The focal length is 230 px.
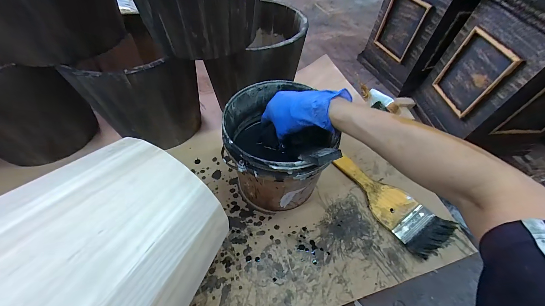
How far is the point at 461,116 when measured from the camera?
1.633 ft

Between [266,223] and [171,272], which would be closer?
[171,272]

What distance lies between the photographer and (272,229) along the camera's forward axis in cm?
40.6

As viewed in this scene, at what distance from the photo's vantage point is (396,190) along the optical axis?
426 millimetres

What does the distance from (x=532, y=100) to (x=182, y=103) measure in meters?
0.63

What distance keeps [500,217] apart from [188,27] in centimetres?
40.1

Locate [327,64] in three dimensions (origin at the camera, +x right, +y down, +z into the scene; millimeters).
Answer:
(147, -238, 625)

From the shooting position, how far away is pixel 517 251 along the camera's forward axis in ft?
0.55

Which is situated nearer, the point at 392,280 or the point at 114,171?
the point at 114,171

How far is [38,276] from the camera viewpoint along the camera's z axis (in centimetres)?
14.5

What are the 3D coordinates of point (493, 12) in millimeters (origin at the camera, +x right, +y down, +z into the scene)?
(408, -260, 429)

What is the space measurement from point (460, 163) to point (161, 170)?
28.1 centimetres

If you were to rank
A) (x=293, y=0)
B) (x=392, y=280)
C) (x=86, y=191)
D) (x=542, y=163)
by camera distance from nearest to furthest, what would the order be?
1. (x=86, y=191)
2. (x=392, y=280)
3. (x=542, y=163)
4. (x=293, y=0)

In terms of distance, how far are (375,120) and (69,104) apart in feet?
1.82

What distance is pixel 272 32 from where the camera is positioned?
1.838 ft

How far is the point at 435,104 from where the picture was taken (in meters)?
0.56

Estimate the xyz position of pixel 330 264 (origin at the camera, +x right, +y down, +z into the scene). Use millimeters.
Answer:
(94, 180, 375)

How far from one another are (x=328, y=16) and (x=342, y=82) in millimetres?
550

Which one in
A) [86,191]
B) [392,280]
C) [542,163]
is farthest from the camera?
[542,163]

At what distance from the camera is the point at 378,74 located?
2.311 feet

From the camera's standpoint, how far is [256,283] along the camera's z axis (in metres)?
0.35

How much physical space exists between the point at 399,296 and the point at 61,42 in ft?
4.19

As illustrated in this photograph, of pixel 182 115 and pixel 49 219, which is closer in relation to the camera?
pixel 49 219
